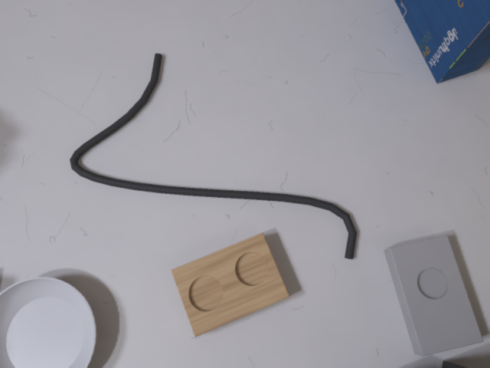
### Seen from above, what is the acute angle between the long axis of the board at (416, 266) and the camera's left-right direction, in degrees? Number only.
78

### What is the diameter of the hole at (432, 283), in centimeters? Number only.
2

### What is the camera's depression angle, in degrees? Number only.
75

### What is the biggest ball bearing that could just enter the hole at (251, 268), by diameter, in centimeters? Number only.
2

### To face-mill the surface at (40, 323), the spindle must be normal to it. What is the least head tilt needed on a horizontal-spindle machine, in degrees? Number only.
90

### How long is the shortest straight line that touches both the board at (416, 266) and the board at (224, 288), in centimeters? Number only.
8

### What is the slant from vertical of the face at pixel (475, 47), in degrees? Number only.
0

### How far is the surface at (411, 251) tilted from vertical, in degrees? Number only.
90

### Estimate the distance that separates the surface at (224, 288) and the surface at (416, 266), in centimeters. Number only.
13

